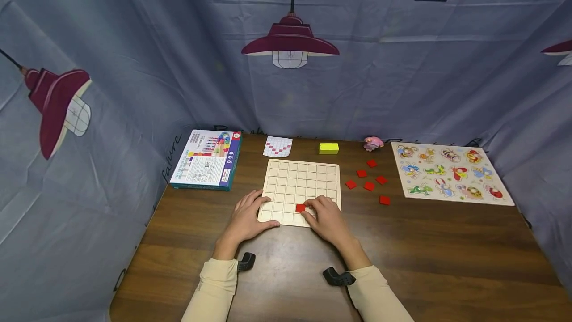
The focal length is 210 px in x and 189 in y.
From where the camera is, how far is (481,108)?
0.582 m

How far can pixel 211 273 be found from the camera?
44.0 centimetres

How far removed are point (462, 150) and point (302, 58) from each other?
2.115ft

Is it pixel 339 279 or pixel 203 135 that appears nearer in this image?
pixel 339 279

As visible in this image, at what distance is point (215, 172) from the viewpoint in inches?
24.18

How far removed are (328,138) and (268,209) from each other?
0.345 metres

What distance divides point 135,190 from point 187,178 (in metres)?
0.137

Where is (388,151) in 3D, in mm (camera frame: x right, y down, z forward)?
(357, -37, 700)

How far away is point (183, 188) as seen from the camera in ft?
2.029

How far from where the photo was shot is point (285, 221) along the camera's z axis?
56.5cm

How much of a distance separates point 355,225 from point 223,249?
34.3 centimetres

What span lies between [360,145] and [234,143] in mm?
424

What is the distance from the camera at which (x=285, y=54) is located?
0.459m

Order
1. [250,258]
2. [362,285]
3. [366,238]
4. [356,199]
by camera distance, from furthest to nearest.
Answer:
[356,199], [366,238], [250,258], [362,285]

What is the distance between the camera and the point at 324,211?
1.678ft

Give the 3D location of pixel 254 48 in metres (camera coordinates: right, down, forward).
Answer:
(-0.056, -0.260, 0.439)

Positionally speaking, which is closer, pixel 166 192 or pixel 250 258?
pixel 250 258

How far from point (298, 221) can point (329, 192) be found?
13.2 centimetres

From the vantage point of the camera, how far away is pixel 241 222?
19.78 inches

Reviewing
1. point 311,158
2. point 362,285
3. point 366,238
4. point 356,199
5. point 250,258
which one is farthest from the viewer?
point 311,158

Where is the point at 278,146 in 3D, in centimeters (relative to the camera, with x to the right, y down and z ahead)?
(-0.8, -5.6, 71.7)

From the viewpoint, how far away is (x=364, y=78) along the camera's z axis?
0.498 metres
